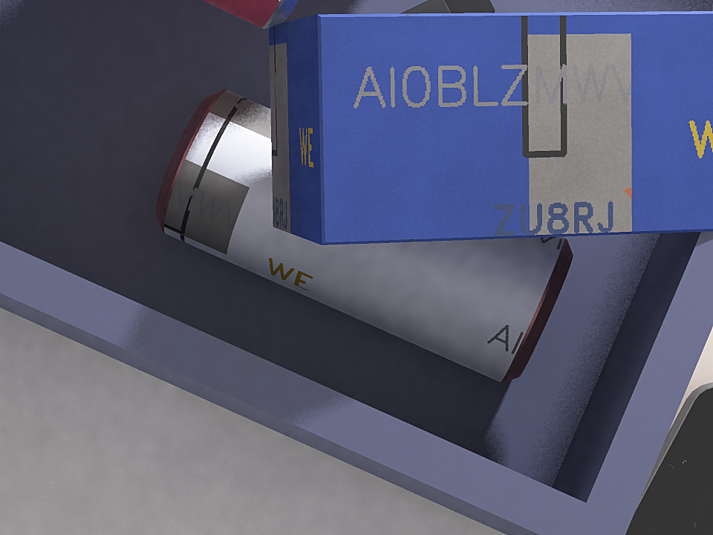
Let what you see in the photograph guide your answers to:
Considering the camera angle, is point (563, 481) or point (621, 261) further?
point (621, 261)

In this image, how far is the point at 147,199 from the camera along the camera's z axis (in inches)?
25.71

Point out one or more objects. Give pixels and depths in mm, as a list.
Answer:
- can (373, 284): 602 mm

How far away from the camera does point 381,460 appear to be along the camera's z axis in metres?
0.524

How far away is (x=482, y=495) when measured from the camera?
0.523m

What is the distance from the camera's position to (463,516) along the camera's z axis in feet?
2.110

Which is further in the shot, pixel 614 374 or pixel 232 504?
pixel 232 504

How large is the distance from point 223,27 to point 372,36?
0.546ft

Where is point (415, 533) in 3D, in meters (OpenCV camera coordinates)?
(0.021, 0.092, 0.642)

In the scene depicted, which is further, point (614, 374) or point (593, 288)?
point (593, 288)

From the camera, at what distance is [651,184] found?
527mm

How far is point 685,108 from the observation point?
20.75 inches

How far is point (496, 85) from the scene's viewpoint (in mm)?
514

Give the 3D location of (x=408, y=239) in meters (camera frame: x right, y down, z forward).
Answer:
(0.015, -0.008, 0.513)

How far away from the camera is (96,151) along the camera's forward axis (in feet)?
2.150

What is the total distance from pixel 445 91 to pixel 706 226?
0.087 m

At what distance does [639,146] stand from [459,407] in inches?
5.95
